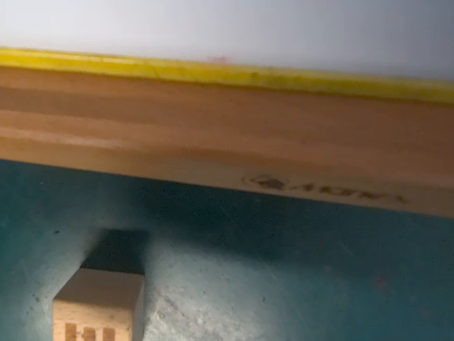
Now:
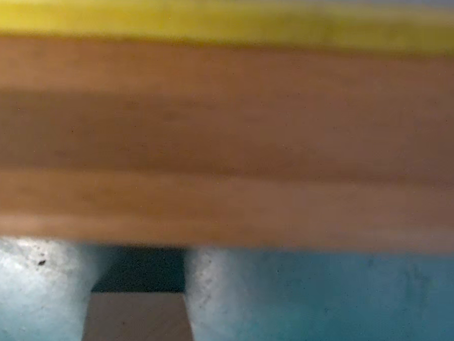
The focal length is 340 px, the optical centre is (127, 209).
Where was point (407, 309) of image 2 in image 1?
[330, 307]
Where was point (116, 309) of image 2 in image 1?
[100, 270]
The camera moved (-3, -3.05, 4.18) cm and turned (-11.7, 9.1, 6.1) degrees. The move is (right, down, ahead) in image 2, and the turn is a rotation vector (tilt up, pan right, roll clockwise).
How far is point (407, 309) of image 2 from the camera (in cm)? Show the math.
In image 1: (330, 307)
Lens distortion: small, but non-square pixels can throw off triangulation
Depth by eye: about 11.0 cm
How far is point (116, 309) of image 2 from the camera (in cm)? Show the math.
In image 1: (100, 270)
Lens distortion: small, but non-square pixels can throw off triangulation
Depth by eye: about 10.0 cm
